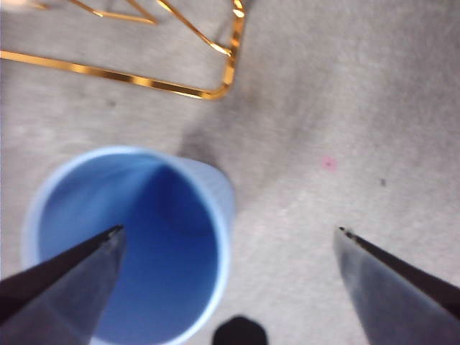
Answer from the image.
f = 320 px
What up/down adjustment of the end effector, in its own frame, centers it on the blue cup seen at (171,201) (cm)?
3.1 cm down.
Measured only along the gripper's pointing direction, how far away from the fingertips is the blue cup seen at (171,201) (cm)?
9.3 cm.
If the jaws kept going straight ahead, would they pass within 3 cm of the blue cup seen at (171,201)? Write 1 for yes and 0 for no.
0
